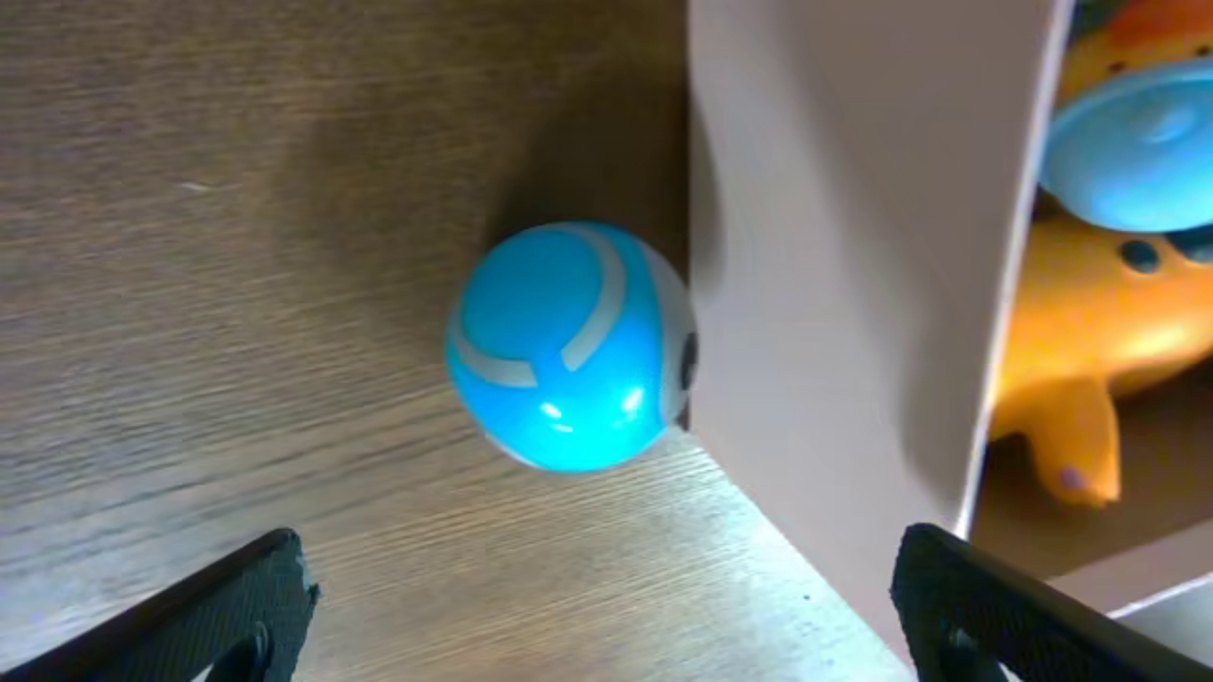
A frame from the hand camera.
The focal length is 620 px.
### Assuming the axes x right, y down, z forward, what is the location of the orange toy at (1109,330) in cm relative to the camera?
[13.1, -0.3, 15.9]

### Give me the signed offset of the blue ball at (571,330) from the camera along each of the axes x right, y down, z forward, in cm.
[-0.7, -0.2, 12.6]

